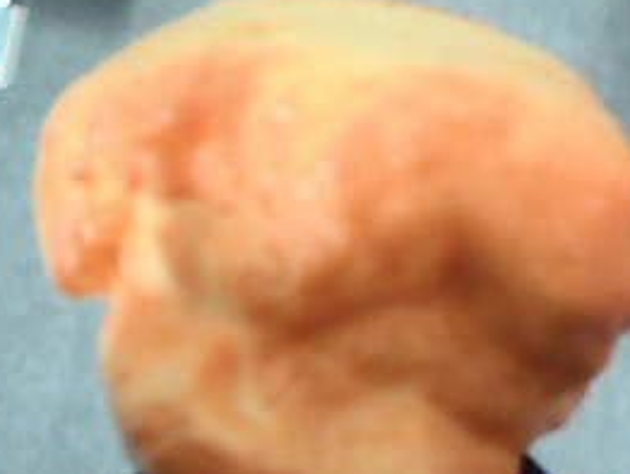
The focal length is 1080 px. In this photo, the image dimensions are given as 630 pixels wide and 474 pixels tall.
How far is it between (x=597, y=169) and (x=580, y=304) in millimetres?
10

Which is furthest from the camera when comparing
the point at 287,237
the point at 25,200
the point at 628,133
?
the point at 25,200

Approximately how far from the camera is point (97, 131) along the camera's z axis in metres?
0.083

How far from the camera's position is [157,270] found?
0.079 meters

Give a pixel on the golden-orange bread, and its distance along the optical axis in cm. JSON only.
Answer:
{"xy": [349, 294], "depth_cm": 7.4}

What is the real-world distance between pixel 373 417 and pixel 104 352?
0.068 feet

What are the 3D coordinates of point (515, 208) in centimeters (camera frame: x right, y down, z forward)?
(1.4, -0.2, 7.6)

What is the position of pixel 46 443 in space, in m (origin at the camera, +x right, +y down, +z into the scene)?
(-0.071, 0.054, 0.296)

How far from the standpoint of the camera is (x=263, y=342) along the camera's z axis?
0.249 feet

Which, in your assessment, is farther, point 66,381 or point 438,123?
point 66,381

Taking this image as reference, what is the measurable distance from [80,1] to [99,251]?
8.21 inches

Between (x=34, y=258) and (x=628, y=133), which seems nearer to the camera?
(x=628, y=133)

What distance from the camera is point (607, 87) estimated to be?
0.817 ft

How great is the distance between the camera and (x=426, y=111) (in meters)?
0.076

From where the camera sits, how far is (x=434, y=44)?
85 millimetres

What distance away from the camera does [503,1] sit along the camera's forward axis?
0.252 meters

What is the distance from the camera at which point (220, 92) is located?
0.080m
